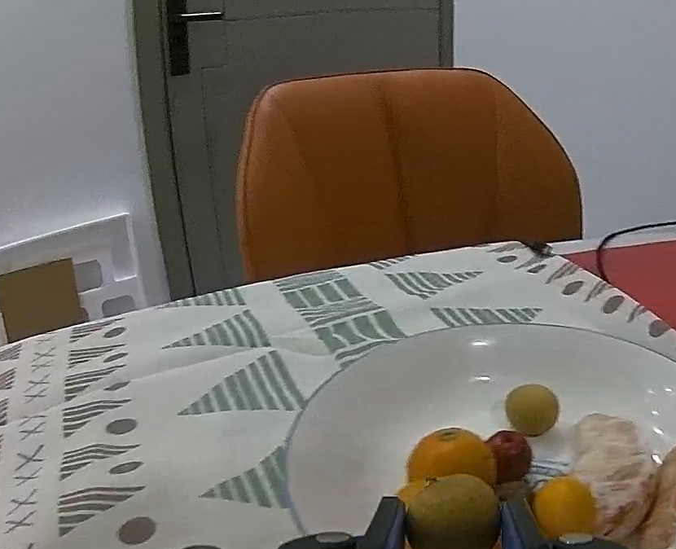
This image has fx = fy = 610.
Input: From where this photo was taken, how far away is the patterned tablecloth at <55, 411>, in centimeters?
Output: 35.5
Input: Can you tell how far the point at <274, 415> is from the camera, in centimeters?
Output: 32.9
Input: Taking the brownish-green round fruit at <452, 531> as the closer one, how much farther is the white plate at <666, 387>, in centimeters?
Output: 14.0
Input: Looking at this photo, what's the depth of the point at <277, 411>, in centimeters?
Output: 33.1
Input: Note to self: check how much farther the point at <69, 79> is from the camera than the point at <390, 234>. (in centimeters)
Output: 65.4
